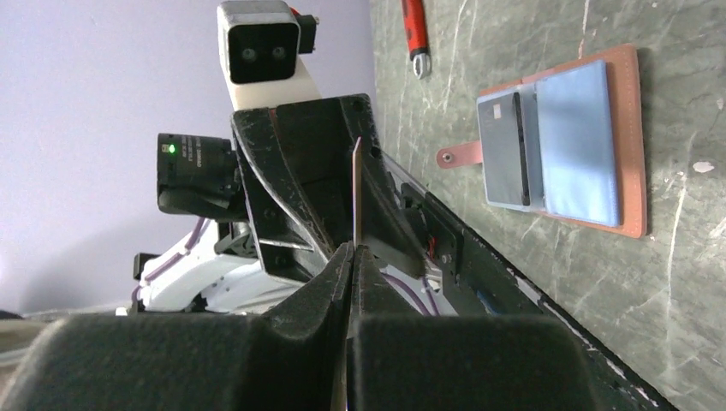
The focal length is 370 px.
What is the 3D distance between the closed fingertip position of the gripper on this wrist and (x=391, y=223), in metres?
0.055

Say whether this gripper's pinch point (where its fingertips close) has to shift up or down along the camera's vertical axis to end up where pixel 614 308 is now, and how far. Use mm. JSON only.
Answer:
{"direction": "down", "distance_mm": 48}

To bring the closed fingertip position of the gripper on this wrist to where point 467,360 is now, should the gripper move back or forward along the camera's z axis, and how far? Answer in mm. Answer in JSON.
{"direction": "back", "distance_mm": 119}

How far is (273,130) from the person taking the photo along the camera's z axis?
0.692 ft

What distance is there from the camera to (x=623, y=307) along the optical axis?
0.750ft

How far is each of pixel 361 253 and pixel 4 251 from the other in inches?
33.66

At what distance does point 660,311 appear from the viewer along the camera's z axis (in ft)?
0.671

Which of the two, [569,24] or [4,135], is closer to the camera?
[569,24]

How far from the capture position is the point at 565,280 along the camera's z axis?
277 millimetres

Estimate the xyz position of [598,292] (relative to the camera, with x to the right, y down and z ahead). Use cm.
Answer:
(15.3, 5.9, 24.6)

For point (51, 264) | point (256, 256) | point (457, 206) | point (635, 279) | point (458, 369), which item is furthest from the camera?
point (51, 264)

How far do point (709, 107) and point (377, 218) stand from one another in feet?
0.534

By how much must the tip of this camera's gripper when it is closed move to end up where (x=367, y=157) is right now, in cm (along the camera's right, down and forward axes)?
(0.5, -4.7, 7.8)

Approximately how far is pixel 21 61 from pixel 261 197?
63.7cm

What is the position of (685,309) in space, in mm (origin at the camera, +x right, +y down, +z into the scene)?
(164, 55, 191)

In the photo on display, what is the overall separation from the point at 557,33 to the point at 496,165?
10.6 cm

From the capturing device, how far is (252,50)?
212 mm

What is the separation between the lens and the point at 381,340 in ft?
0.104

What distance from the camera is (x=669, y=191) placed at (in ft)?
0.618

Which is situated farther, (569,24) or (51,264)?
(51,264)

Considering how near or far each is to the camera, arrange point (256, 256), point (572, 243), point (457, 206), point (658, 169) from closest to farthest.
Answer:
point (658, 169), point (572, 243), point (256, 256), point (457, 206)

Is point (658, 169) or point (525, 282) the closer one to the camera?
point (658, 169)

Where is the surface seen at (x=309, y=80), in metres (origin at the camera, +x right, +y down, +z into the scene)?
(-0.039, -0.080, 0.240)

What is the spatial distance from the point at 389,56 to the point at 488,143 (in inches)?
13.53

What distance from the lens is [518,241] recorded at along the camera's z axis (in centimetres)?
32.9

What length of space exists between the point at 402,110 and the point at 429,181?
133mm

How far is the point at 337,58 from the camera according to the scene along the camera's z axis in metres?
0.681
